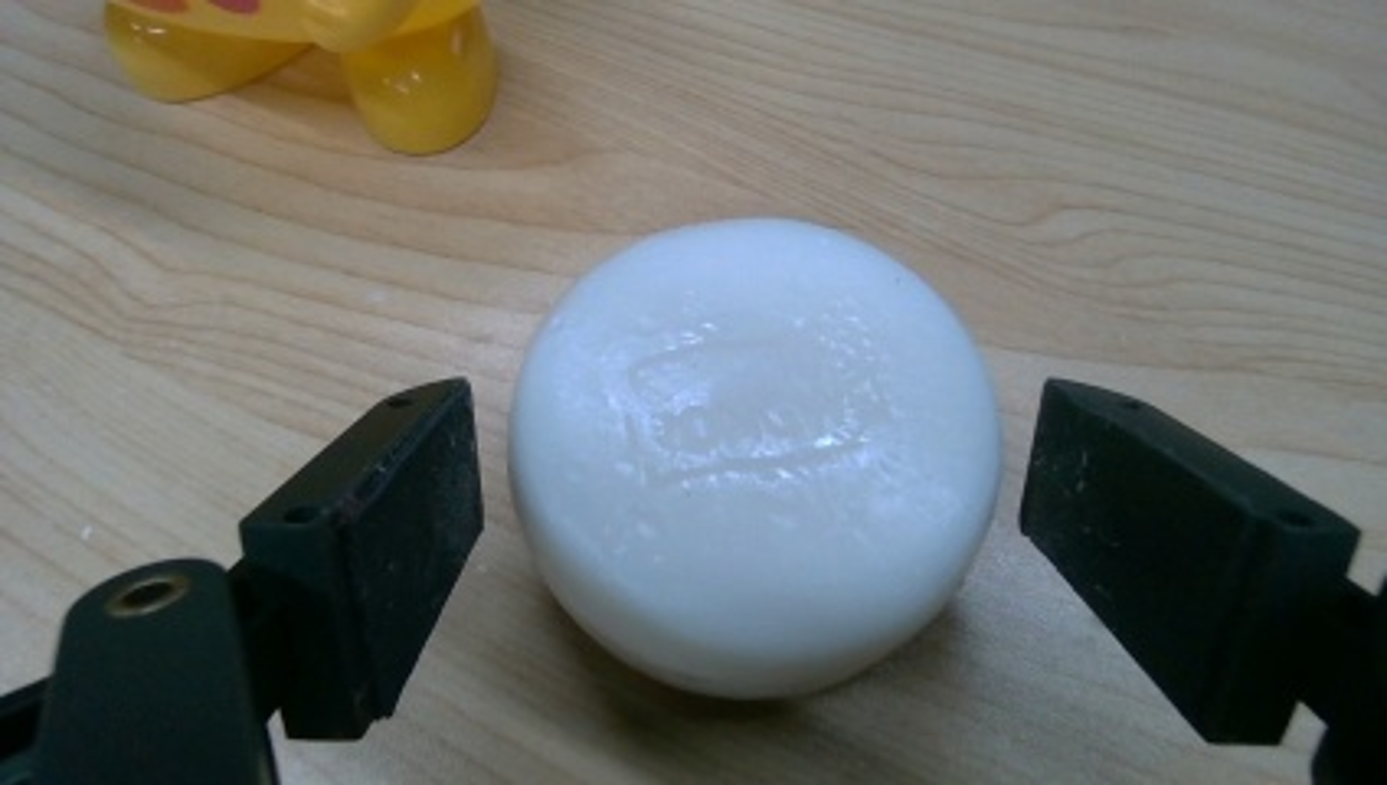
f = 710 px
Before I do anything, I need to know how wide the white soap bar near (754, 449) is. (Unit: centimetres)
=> around 6 cm
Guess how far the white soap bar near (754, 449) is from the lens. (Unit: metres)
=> around 0.09 m
